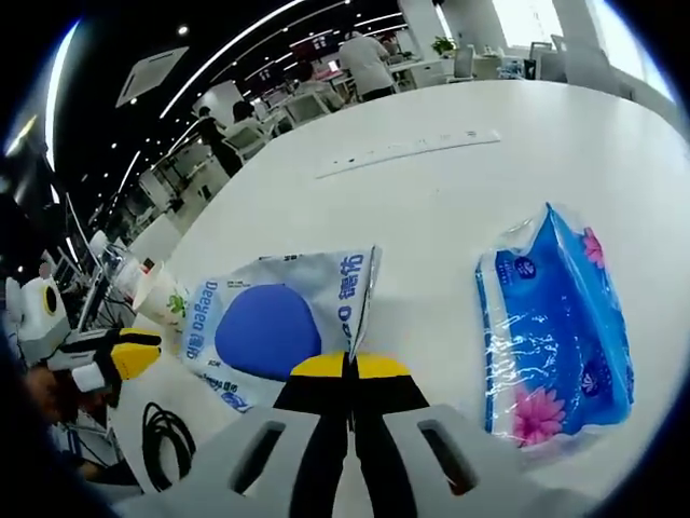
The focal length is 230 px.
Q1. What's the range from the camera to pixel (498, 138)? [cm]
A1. Roughly 24.5cm.

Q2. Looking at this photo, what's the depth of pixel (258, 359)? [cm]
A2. Roughly 14.4cm.

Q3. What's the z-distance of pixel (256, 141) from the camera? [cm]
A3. Roughly 236.9cm.

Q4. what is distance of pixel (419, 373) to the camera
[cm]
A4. Roughly 11.5cm.

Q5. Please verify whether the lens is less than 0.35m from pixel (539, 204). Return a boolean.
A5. True

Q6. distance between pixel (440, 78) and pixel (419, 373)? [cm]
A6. Roughly 300.7cm.

